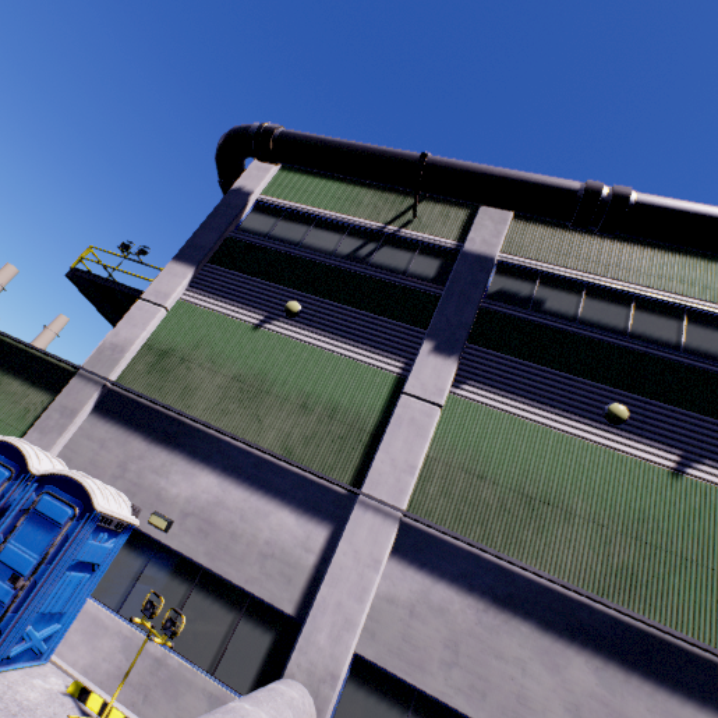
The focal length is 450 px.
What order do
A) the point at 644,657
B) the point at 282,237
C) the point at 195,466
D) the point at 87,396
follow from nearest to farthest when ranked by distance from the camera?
the point at 644,657, the point at 195,466, the point at 87,396, the point at 282,237

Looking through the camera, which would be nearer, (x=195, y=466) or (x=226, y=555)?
(x=226, y=555)

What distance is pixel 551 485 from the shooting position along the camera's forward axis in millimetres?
9505

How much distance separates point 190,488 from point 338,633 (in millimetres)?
4270

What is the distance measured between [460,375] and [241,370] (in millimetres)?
5451

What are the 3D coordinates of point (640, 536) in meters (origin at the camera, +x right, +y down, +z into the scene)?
(5.32, 3.34, 8.96)

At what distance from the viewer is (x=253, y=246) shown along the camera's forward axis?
13514 millimetres

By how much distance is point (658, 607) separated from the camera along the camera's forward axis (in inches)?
330

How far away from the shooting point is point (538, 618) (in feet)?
27.5

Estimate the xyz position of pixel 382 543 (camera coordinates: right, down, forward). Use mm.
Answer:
(439, 3572, 8907)

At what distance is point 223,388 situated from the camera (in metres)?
11.1

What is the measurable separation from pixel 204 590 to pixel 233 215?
34.7 ft

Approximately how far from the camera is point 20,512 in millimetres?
7678

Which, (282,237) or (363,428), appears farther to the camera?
(282,237)

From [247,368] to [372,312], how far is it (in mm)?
3615

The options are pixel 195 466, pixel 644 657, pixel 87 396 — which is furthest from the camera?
pixel 87 396

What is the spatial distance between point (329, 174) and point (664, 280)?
33.8 feet

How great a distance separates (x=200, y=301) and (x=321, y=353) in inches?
159

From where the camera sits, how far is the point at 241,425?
10.5 meters

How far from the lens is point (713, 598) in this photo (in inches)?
331

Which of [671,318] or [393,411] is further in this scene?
[671,318]

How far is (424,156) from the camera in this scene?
1229 cm

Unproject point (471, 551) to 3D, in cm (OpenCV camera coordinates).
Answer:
(216, 371, 896)
